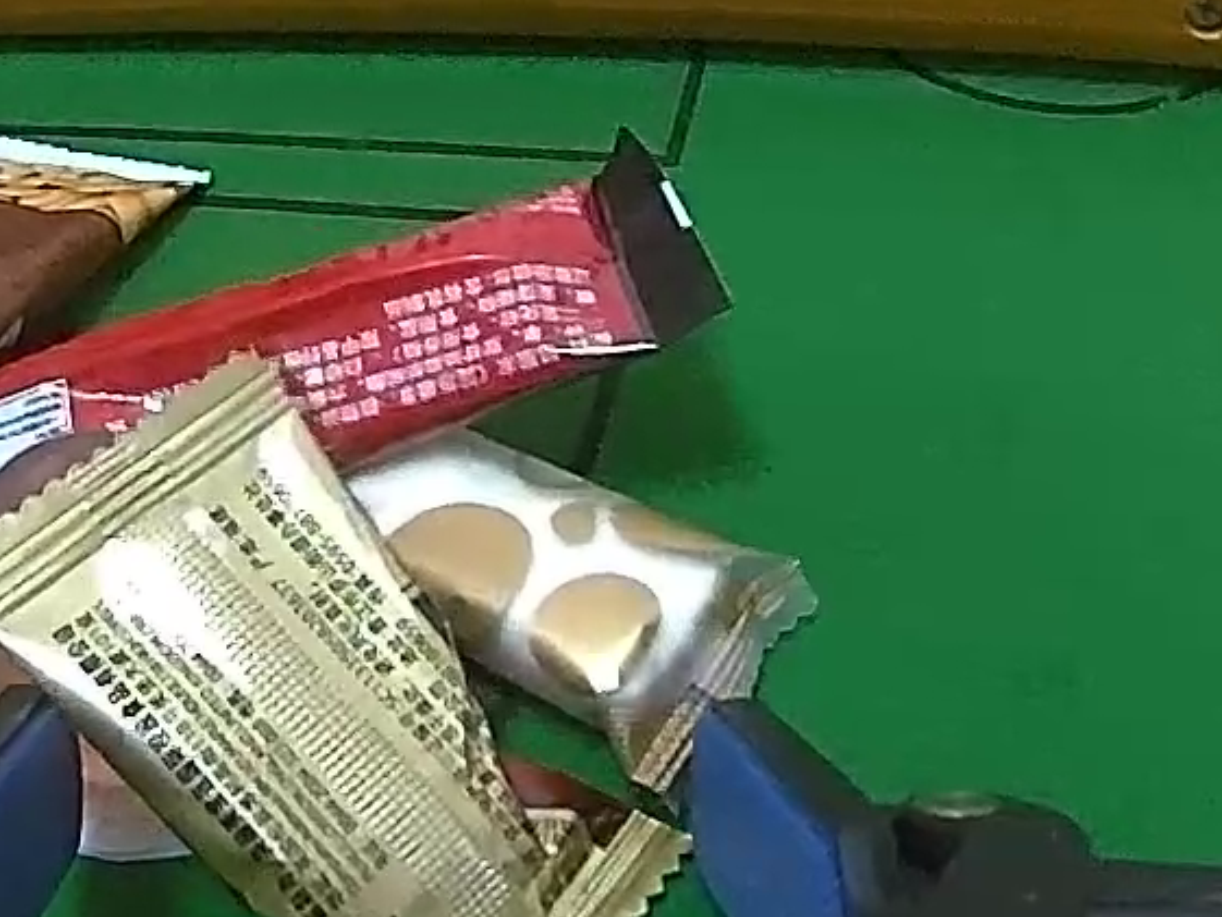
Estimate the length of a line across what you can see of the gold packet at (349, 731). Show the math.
Real size ≈ 2.9 cm
Edge pixels: (205, 859), (448, 644)
Apparent size = sqrt((448 - 205)^2 + (859 - 644)^2) = 324 px
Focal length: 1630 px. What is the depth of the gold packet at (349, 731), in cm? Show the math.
Distance = focal length * real size / apparent size = 1630 * 2.9 / 324 = 14.6 cm
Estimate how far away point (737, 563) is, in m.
0.178
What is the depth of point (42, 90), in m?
0.299
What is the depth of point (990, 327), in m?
0.214
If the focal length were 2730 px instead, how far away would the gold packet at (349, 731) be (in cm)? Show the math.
Distance = focal length * real size / apparent size = 2730 * 2.9 / 324 = 24.4 cm
